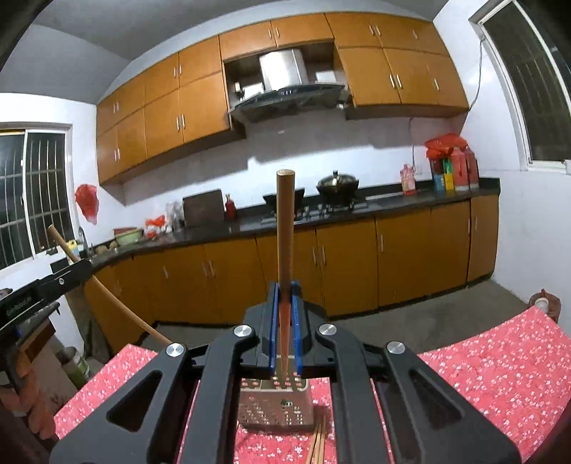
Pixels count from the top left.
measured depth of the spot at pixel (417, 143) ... 1.6 meters
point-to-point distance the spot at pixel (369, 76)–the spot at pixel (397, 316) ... 1.7 meters
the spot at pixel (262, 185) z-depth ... 1.9 meters
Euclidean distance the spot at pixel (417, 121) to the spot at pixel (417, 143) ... 0.2 meters
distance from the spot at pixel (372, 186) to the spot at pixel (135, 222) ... 2.5 meters
